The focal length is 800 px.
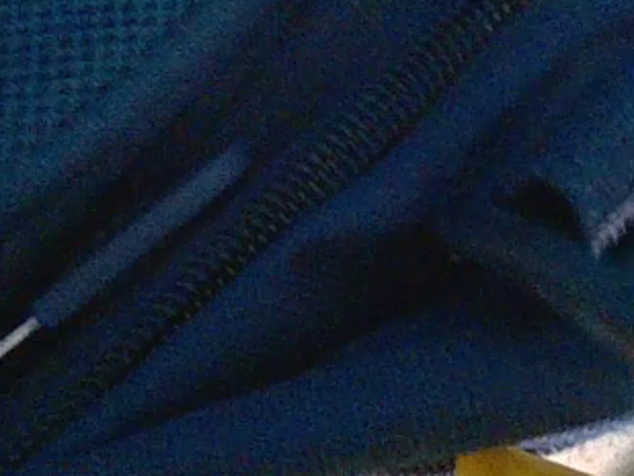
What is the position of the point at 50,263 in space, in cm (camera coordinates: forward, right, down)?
(8.2, -2.7, 0.2)

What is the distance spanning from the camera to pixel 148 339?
75mm

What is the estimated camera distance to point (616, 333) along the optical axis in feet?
0.204

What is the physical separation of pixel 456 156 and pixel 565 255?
0.044 ft

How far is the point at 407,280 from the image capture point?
7.3cm

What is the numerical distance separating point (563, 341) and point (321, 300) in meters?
0.021

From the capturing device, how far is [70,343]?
0.077 m

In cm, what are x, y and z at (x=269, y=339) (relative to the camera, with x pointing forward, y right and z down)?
(7.3, -0.4, 0.9)

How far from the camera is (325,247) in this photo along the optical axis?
2.78 inches

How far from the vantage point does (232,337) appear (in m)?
0.072

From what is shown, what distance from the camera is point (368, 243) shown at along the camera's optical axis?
0.070 meters

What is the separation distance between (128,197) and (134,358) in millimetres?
17

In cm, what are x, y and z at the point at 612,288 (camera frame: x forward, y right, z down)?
(6.2, 2.3, 0.4)

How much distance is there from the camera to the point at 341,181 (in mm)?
74

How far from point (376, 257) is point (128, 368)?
0.025 m

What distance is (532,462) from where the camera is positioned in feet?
0.270
